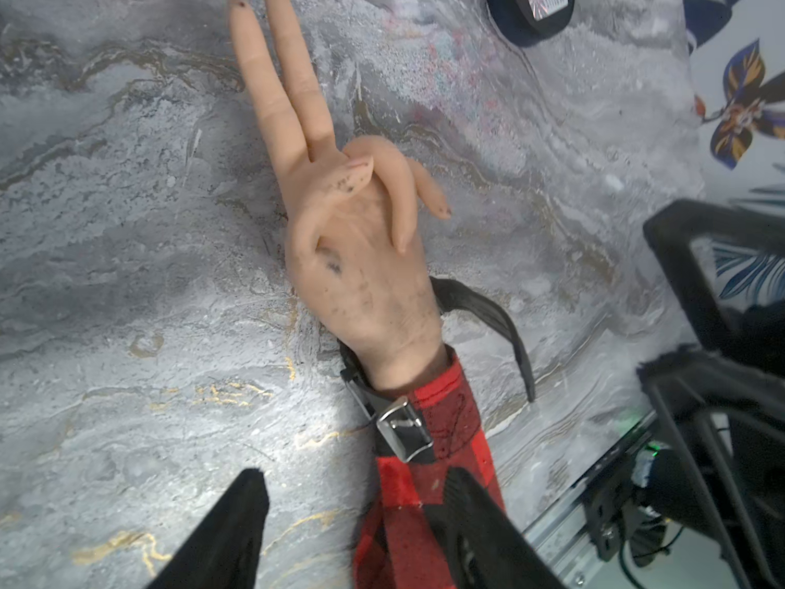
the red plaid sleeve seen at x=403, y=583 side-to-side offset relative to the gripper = 2.5 cm to the right.
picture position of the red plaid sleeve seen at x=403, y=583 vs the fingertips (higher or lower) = Lower.
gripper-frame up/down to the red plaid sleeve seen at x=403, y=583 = 11.7 cm down.
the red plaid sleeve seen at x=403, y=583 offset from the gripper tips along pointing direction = 3.4 cm.
